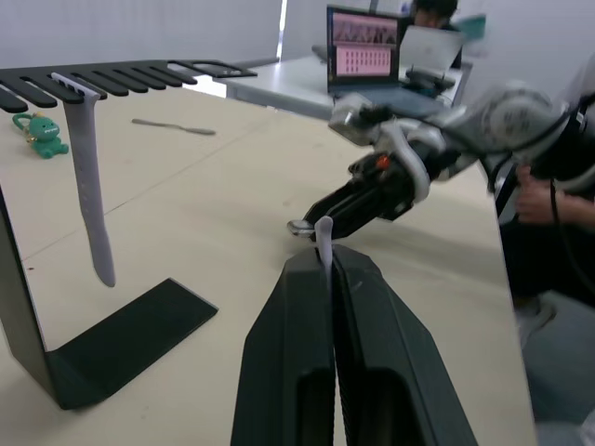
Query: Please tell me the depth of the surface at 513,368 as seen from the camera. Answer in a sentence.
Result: Relative to the camera, the surface at 513,368 sits at a depth of 10.7in.
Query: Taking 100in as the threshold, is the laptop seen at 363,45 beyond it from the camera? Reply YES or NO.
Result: NO
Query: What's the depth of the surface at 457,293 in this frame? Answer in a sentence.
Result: The surface at 457,293 sits 13.3in from the camera.
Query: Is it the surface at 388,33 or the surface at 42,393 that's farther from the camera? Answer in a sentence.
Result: Comparing how far the surface at 388,33 and the surface at 42,393 are from the camera, the farther is the surface at 388,33.
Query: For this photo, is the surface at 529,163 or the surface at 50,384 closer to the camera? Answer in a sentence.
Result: Between the surface at 529,163 and the surface at 50,384, the one closer to the camera is the surface at 50,384.
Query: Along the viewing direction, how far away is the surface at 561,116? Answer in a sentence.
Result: From the viewpoint of this photo, the surface at 561,116 is 12.4in away.
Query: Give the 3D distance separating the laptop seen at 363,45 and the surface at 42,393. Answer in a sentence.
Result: The surface at 42,393 lies at a distance from the laptop seen at 363,45 of about 46.3in.
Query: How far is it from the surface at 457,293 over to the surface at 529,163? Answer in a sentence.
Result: Measured point to point, the surface at 457,293 and the surface at 529,163 are 5.7in apart.
